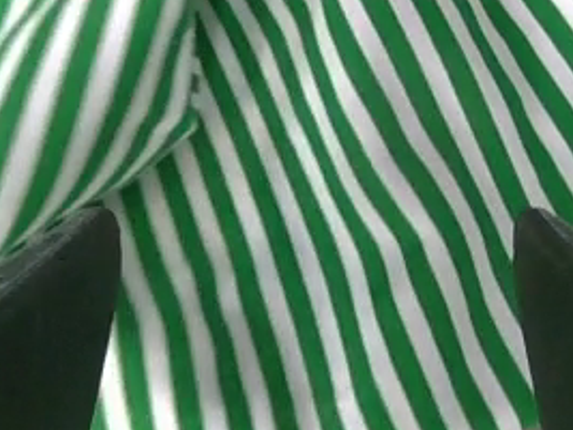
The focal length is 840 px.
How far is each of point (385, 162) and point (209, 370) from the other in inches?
2.40

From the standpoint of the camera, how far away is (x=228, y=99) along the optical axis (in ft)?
0.627

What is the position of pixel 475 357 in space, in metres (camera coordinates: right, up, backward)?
(0.042, -0.031, -0.188)

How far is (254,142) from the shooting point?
19.1 centimetres

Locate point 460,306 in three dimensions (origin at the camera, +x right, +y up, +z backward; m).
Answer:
(0.038, -0.020, -0.187)

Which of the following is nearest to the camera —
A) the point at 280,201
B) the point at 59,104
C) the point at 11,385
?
the point at 11,385

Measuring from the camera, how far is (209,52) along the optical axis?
19.0 cm

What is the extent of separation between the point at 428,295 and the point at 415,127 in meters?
0.037

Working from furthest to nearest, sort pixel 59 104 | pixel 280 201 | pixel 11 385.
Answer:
pixel 280 201
pixel 59 104
pixel 11 385

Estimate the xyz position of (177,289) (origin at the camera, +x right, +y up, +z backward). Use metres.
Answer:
(-0.024, -0.016, -0.194)

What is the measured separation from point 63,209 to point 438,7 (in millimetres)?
90

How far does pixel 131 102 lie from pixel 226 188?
3.2 centimetres

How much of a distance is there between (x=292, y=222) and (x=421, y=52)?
4.8cm

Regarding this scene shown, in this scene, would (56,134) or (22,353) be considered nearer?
(22,353)

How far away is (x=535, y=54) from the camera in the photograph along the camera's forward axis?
0.176m

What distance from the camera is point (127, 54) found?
0.553 ft

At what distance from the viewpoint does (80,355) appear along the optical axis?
130 mm

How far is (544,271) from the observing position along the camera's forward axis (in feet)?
0.434

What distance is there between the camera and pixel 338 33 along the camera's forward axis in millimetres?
182

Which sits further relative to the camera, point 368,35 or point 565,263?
point 368,35

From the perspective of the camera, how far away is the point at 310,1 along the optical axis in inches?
7.22

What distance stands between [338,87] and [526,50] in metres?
0.042

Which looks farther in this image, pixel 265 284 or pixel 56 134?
pixel 265 284
